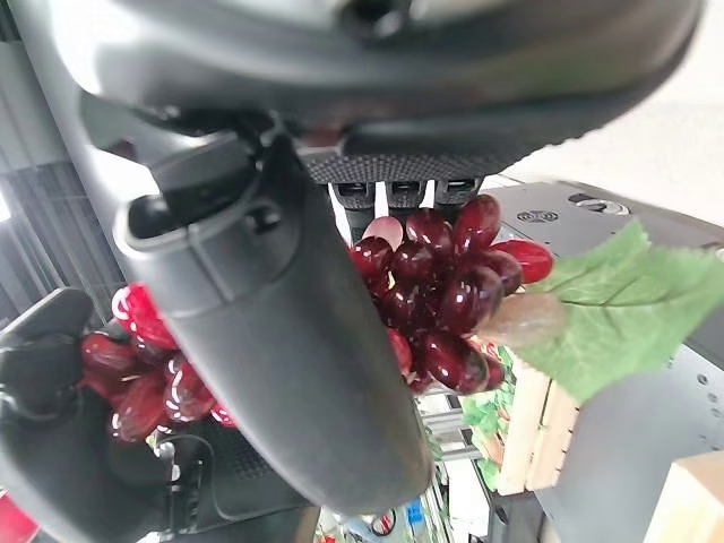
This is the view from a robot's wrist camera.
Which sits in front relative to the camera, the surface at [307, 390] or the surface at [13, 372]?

The surface at [307, 390].

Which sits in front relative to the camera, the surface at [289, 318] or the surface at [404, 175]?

The surface at [289, 318].

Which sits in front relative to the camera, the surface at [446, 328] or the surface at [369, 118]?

The surface at [369, 118].

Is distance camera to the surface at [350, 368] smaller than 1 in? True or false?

False.

